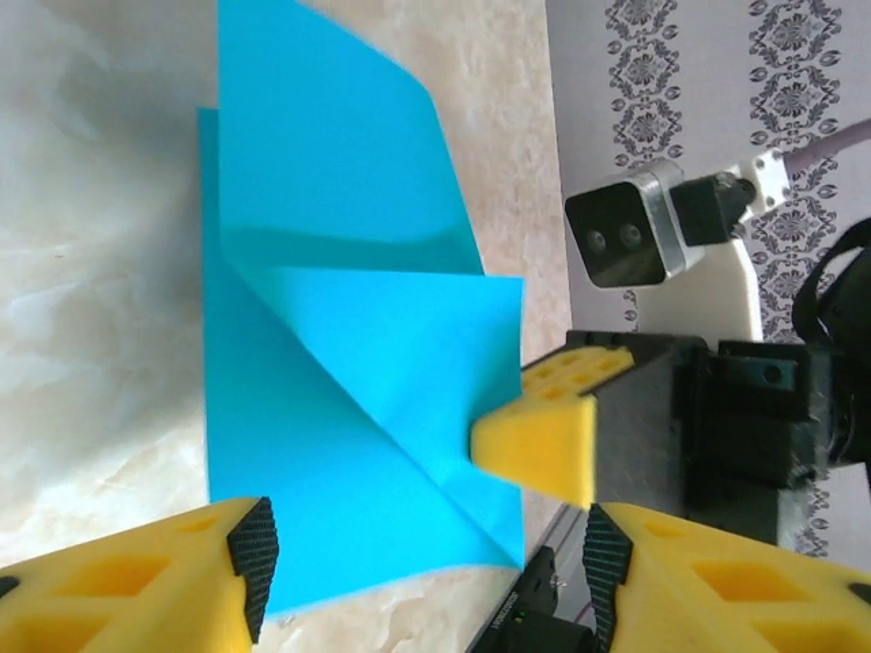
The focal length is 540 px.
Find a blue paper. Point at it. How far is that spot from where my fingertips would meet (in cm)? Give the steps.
Where the fingertips would meet: pixel (431, 526), depth ≈ 9.4 cm
Blue paper: pixel (364, 339), depth ≈ 15.0 cm
Ahead = object depth - fingertip depth = 15.0 - 9.4 = 5.6 cm
Right of the fingertips ≈ -1.8 cm
Down from the fingertips ≈ -3.2 cm
Straight-line distance = sqrt(ahead^2 + right^2 + down^2) = sqrt(5.6^2 + (-1.8)^2 + (-3.2)^2) = 6.7 cm
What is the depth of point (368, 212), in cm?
17.0
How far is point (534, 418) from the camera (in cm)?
16.3
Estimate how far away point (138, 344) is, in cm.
19.1
